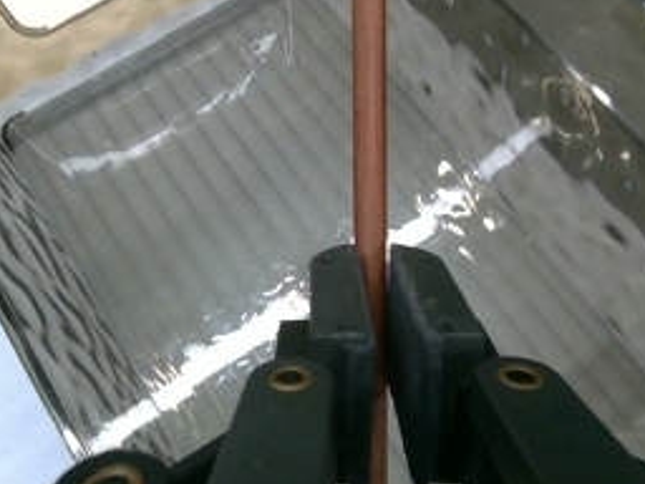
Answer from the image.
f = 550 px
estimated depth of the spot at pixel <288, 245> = 8.2 inches.
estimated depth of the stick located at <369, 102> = 3.6 inches.
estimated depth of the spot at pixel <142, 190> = 8.6 inches.
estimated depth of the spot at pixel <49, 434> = 7.4 inches.
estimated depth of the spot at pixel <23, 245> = 6.6 inches.
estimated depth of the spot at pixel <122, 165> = 8.7 inches.
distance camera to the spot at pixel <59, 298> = 6.6 inches.
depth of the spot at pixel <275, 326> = 7.8 inches.
